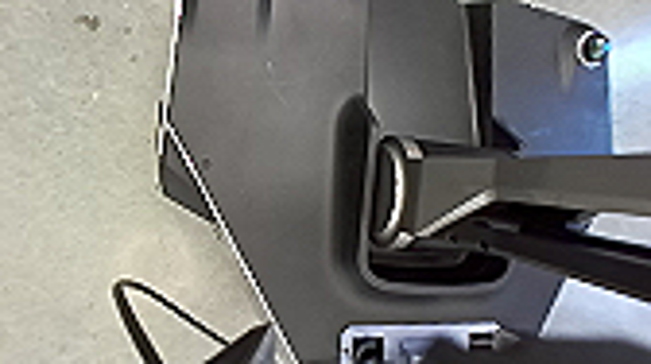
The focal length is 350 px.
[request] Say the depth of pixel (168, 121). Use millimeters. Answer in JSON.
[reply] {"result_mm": 376}
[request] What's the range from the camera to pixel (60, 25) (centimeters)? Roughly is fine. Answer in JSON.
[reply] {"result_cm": 62}
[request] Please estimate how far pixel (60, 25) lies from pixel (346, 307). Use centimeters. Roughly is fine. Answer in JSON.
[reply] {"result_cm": 68}
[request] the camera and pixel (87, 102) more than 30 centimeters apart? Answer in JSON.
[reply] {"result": true}
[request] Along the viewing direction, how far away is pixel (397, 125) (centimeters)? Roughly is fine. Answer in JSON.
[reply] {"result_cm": 48}
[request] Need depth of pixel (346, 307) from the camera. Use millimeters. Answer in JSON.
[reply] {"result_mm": 404}
